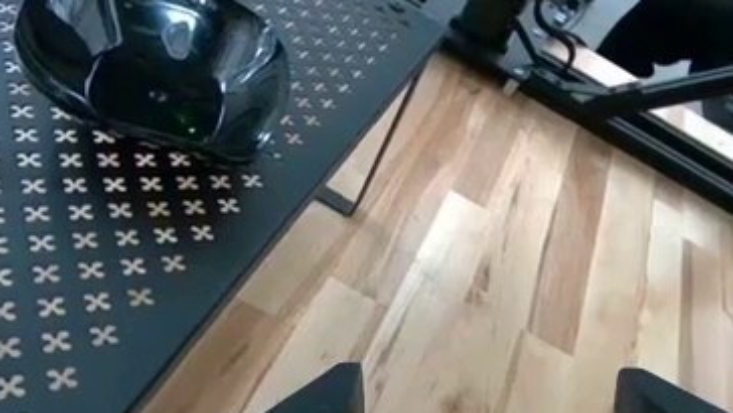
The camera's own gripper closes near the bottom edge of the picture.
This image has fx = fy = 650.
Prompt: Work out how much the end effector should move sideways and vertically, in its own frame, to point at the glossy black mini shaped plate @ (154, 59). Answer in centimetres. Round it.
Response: left 11 cm and up 5 cm

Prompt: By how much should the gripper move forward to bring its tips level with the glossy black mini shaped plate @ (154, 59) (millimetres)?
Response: 134 mm

